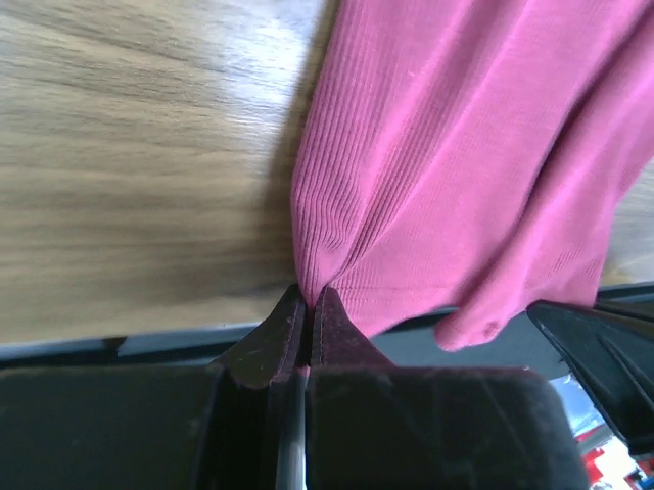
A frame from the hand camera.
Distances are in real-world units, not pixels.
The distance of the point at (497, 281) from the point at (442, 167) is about 3.1 in.
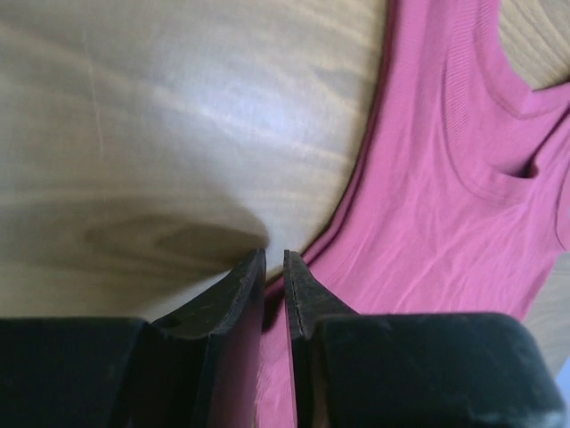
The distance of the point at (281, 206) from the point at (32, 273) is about 3.6 in.
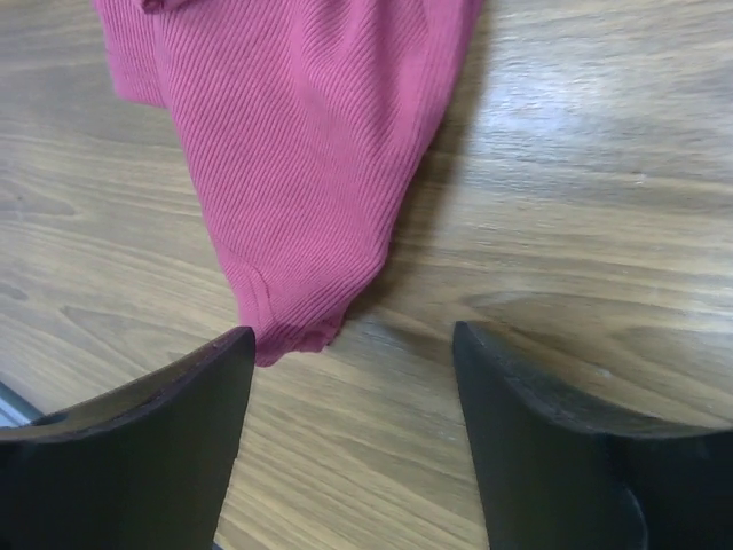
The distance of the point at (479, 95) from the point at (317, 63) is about 1.9 in.
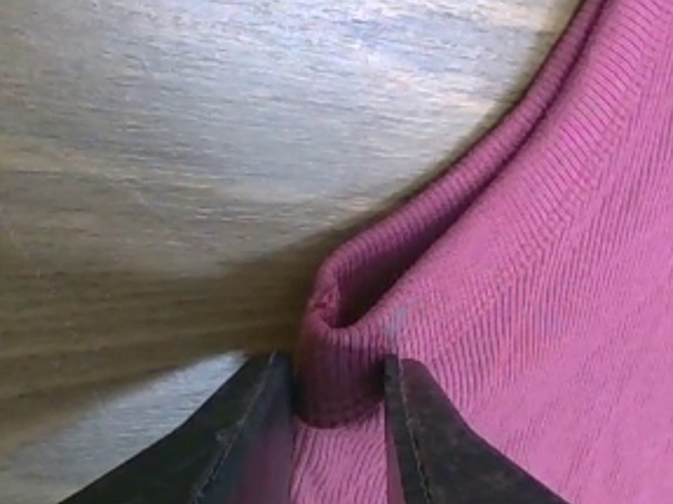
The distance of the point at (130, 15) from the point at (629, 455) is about 6.1 in.
